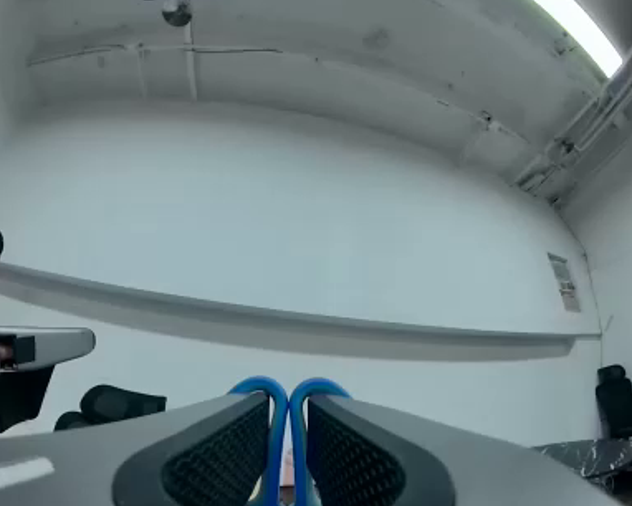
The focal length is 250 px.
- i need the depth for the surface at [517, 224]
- Roughly 193 cm.
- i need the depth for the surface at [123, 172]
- Roughly 121 cm.
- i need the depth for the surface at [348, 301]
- Roughly 115 cm.
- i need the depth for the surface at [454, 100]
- Roughly 168 cm.
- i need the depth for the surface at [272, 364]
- Roughly 107 cm.
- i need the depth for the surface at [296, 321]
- Roughly 120 cm.
